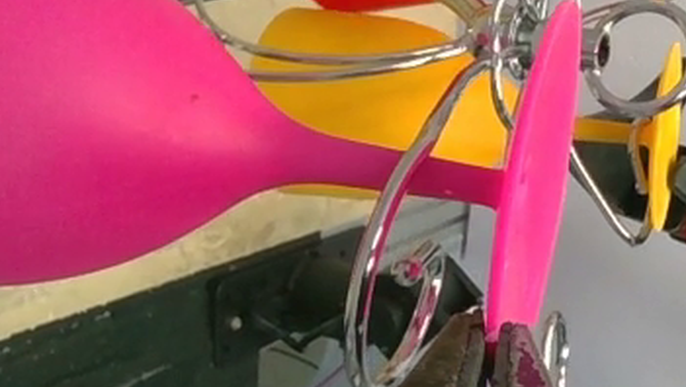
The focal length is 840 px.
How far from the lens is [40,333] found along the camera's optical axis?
0.530m

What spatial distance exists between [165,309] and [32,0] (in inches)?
18.91

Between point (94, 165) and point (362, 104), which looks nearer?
point (94, 165)

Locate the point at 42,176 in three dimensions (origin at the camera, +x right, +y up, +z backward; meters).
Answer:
(-0.043, 0.003, -0.138)

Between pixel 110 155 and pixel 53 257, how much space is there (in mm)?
21

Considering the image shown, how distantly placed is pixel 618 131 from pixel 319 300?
31.8 centimetres

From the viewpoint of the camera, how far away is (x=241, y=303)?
65.9cm

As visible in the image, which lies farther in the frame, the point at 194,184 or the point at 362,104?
the point at 362,104

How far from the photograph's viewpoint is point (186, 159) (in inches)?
5.81

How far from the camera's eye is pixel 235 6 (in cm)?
59.9

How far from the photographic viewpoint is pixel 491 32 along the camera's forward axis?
0.223 m

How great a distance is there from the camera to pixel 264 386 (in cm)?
71.0

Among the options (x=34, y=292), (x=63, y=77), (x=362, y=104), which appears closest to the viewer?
(x=63, y=77)

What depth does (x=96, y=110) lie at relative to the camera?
13.8cm

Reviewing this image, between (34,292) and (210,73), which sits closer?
(210,73)

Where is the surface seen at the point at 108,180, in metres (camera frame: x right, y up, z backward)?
(-0.035, 0.002, -0.142)

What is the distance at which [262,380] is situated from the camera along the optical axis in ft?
2.321

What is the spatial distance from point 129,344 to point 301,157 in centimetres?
45.9

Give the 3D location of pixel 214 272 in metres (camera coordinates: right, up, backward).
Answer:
(-0.088, -0.057, -0.637)

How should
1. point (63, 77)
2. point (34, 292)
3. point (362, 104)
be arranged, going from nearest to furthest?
point (63, 77), point (362, 104), point (34, 292)

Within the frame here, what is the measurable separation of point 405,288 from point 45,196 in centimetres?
50.1

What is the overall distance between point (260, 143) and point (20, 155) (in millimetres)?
38

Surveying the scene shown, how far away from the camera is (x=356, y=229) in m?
0.771
